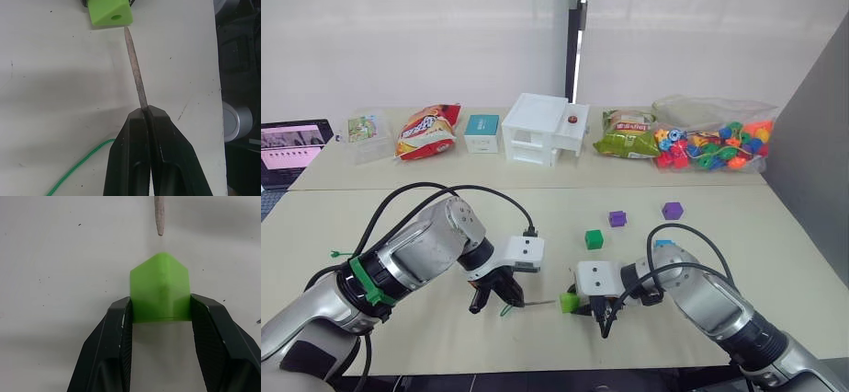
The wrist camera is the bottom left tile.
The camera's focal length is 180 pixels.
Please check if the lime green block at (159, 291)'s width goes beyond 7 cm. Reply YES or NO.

NO

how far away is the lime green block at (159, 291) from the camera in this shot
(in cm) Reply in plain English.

Roughly 8.4 cm from the viewpoint.

